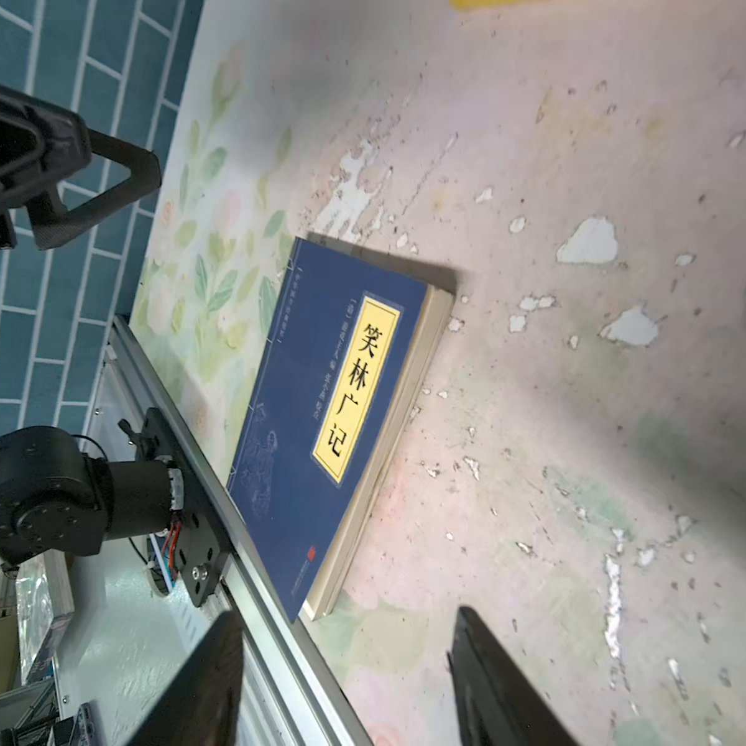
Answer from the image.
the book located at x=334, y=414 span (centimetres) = 19.0
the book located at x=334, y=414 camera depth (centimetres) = 24.0
